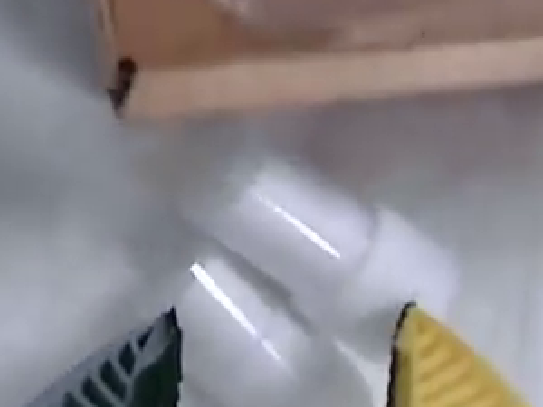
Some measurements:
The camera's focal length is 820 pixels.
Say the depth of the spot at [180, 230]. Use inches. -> approximately 5.4 inches
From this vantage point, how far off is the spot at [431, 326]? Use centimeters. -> approximately 12.3 centimeters
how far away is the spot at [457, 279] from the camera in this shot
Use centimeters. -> approximately 14.9 centimeters
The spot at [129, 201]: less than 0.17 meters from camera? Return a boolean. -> true
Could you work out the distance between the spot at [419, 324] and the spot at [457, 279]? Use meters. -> approximately 0.028 meters
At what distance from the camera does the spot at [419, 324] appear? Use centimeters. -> approximately 12.3 centimeters
